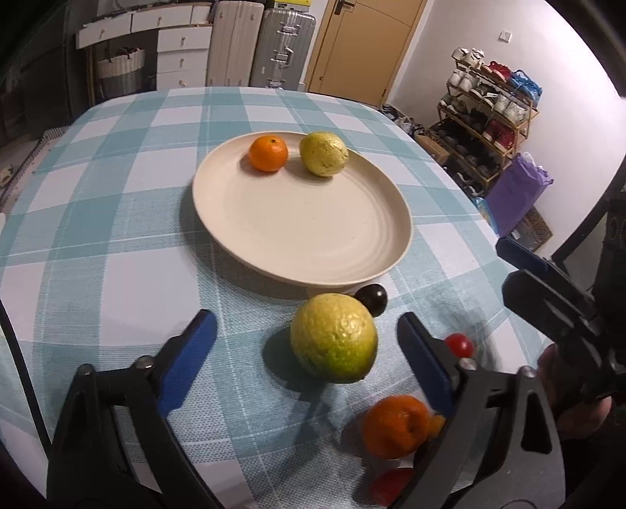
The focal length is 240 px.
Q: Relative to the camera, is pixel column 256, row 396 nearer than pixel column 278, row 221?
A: yes
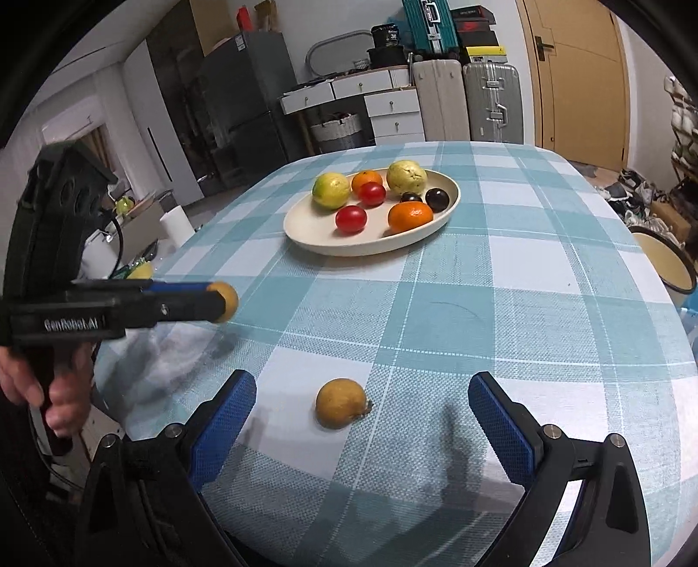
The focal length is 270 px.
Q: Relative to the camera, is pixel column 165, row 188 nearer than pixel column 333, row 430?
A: no
